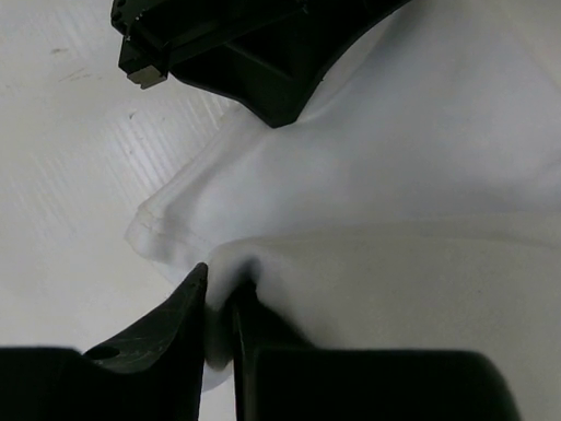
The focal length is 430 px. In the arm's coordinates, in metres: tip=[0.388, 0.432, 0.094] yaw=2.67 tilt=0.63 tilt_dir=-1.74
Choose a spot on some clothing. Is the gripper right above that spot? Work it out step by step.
Clothing: pixel (402, 187)
Where the gripper would land: (256, 218)
Error right in the image ≈ 0.068 m
Error up in the image ≈ 0.019 m
Image right, in the arm's axes = (cos(yaw), sin(yaw)) = (cos(2.67), sin(2.67)) = (-0.891, 0.454)
Image up, in the arm's axes = (-sin(yaw), cos(yaw)) = (-0.454, -0.891)
Move = error right · image right + error up · image up = 0.068 · (-0.891, 0.454) + 0.019 · (-0.454, -0.891) = (-0.069, 0.014) m
Goal = tip + move = (0.388, 0.432) + (-0.069, 0.014) = (0.319, 0.446) m
Length of the move = √((-0.069)² + 0.014²) = 0.070 m
Lined up (within 0.02 m)? 0.070 ≥ 0.02, so no
